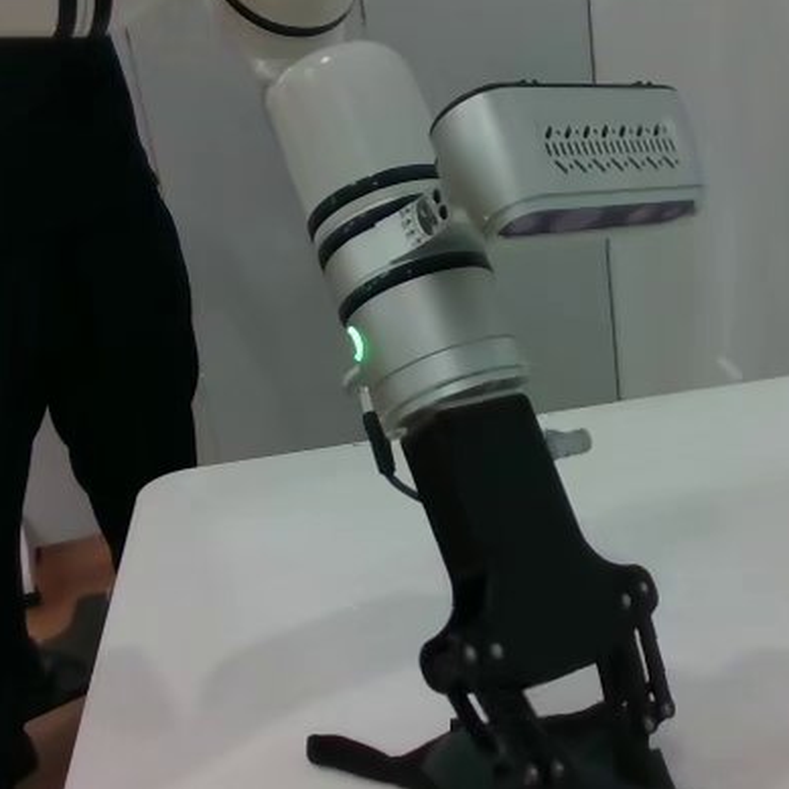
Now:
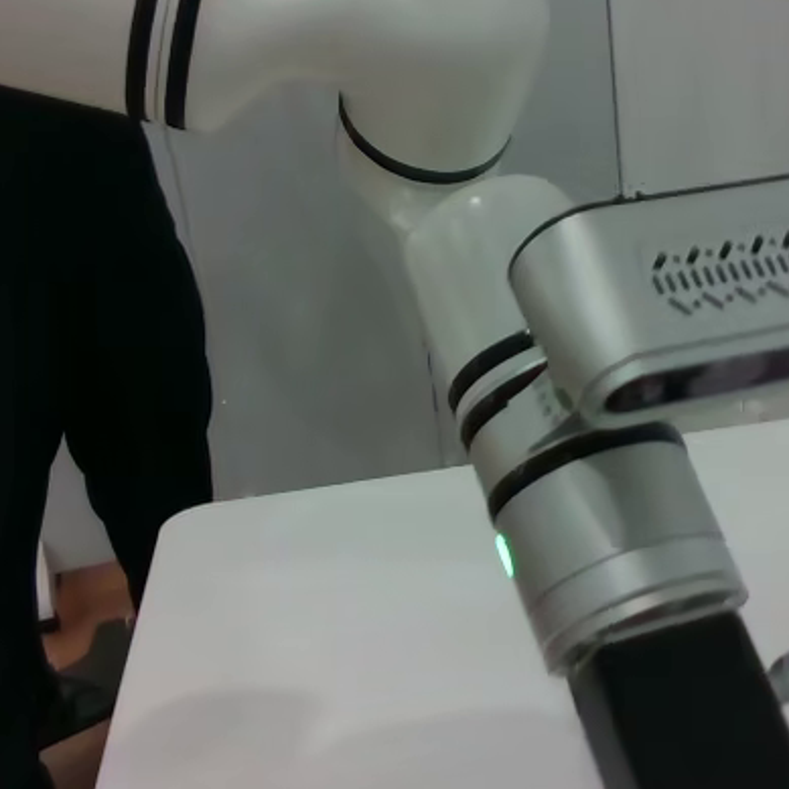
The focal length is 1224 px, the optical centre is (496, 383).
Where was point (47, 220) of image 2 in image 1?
[27, 188]
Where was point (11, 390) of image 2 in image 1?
out of view
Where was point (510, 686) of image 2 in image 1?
hidden
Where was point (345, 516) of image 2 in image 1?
[330, 474]
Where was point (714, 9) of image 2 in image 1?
out of view
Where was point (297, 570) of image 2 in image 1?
[282, 526]
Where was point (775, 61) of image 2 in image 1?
[756, 33]
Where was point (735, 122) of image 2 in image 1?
[715, 95]
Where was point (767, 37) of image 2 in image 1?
[748, 9]
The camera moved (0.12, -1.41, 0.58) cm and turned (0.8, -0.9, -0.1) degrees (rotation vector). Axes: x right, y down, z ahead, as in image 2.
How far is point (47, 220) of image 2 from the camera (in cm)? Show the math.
In image 1: (27, 188)
Lens distortion: small
Without the rotation = (27, 188) rotated by (-0.8, 0.9, 0.1) degrees = (50, 206)
Disparity in y = 206 - 220 = -14 px
Pixels from centre = 206 - 383 = -177 px
Depth = (focal length × move down - pixels from centre × move ahead) / disparity = (1224 × (-1.41) - (-177) × 0.58) / (-14) = (-1725.84 - (-102.66)) / (-14) = -1623.18 / (-14) = 115.9 cm
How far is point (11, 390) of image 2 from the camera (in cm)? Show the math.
In image 1: out of view, so can't triangulate
Depth ≈ 122.6 cm
